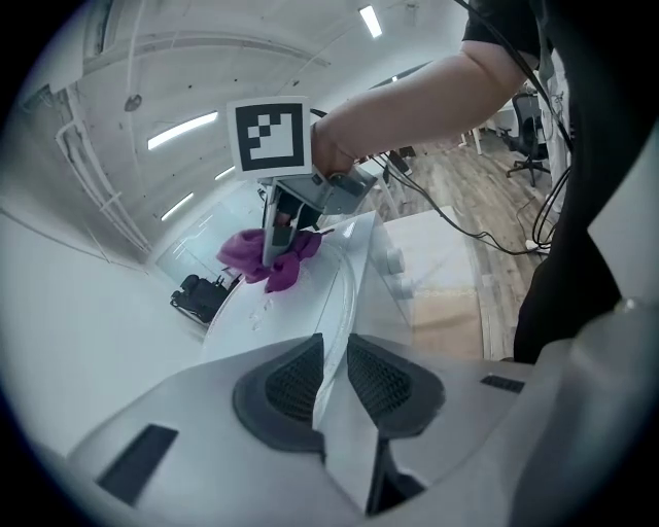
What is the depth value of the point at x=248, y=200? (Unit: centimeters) 560.3 centimeters
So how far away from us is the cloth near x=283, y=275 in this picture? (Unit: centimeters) 19.8 centimeters
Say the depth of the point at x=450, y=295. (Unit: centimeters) 29.9 centimeters
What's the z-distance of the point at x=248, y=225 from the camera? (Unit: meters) 5.558 meters
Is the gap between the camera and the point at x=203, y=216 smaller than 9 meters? Yes
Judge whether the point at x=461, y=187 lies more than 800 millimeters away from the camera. Yes
